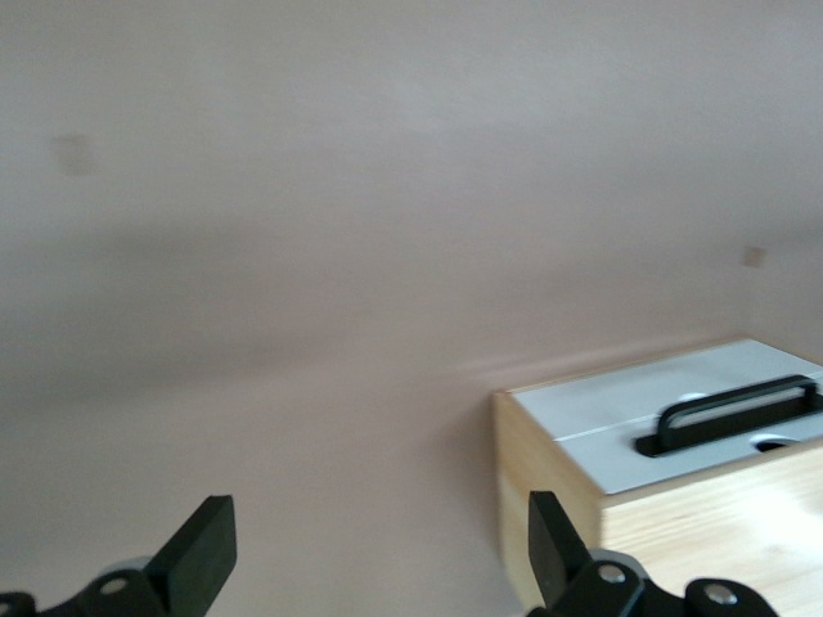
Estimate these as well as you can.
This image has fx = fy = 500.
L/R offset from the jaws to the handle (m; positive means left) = -0.226
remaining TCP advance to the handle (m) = 0.258
